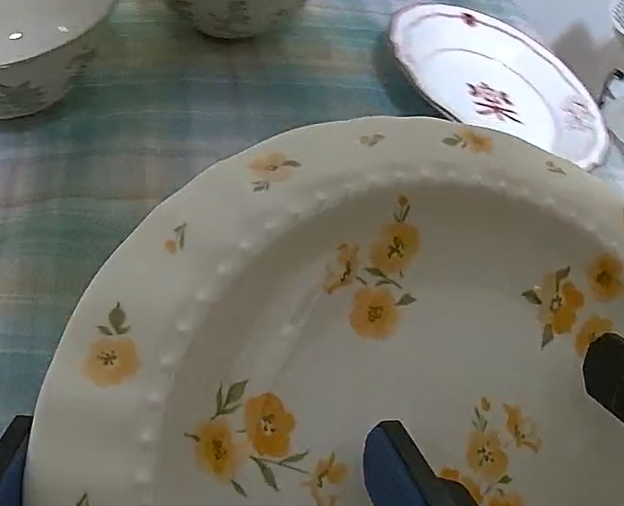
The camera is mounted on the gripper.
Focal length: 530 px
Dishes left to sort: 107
What's the depth of the spot at pixel x=436, y=444 in this frame? (in centimeters) Tell me briefly.

Approximately 13.7 cm.

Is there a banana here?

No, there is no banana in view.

Please estimate how far the red-trimmed plate at x=488, y=81 lies from the spot at pixel x=378, y=48. (in centimeters) Tell me briefly.

I get 8.9 cm.

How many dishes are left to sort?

There are 107 dishes left to sort.

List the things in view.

Two plates, two bowl-like dishes, gripper fingers, striped tabletop

Compare the spot at pixel x=495, y=159 with the spot at pixel x=198, y=392: which one is closer to the camera? Tell me briefly.

I'd say the spot at pixel x=198, y=392.

please estimate depth for the red-trimmed plate at x=488, y=81
(in centimeters) Tell me briefly.

Estimated at 38.4 cm.

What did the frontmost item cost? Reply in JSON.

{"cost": null, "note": "can't tell from the photo"}

